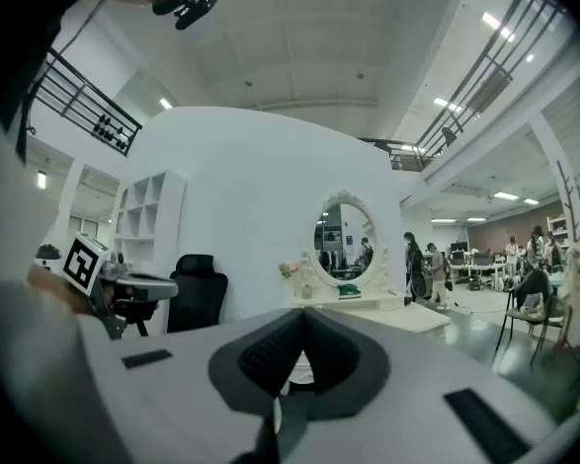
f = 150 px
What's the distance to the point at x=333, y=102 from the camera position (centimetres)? I'd say 378 cm.
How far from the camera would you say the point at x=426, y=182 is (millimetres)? Maybe 2372 mm.
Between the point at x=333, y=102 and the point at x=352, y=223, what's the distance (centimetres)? Close to 502 cm.
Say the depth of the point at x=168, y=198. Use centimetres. Maybe 119 cm.
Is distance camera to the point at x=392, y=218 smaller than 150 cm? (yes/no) yes
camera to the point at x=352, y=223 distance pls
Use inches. Roughly 43 in.
